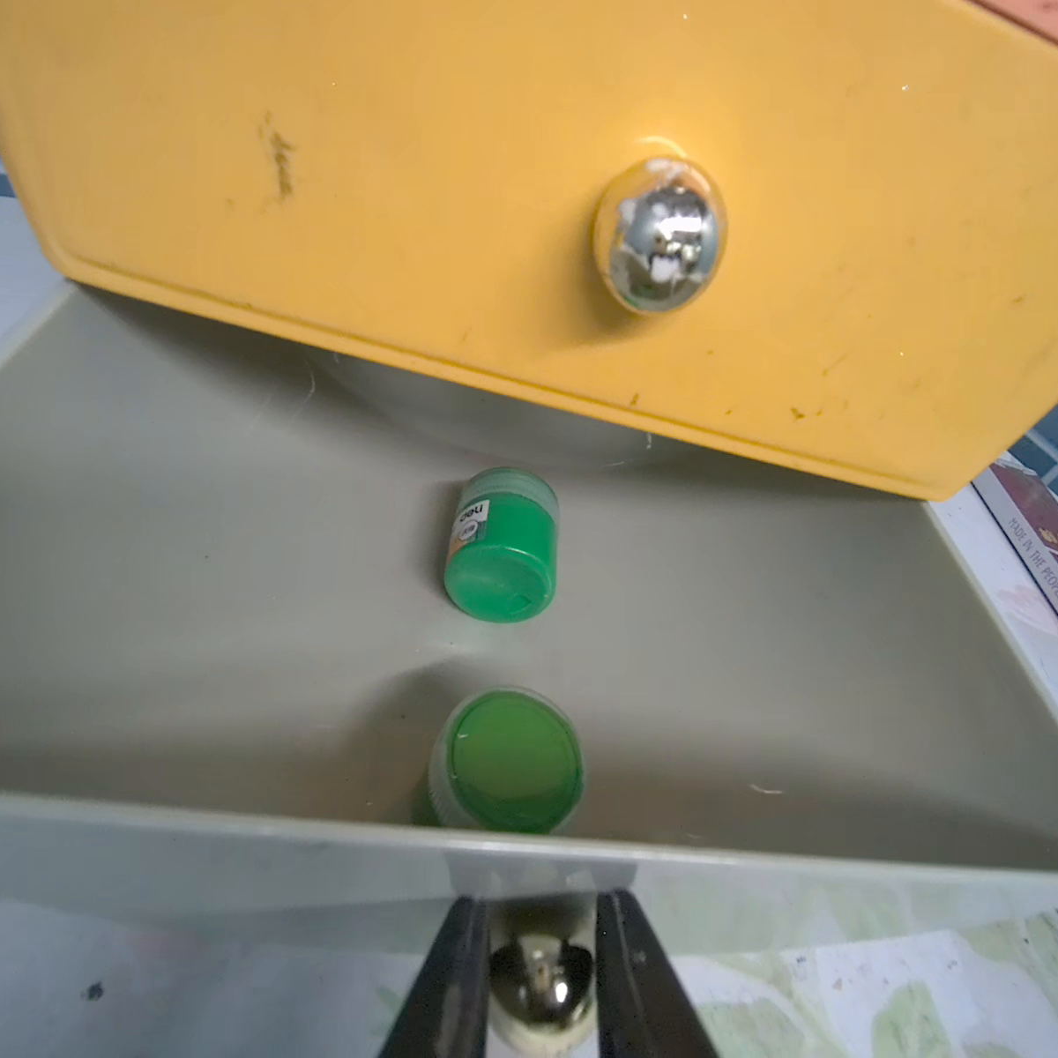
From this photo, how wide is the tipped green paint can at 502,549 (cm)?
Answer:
2.9
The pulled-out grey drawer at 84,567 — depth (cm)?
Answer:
11.8
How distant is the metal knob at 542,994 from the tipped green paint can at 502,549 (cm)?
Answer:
9.4
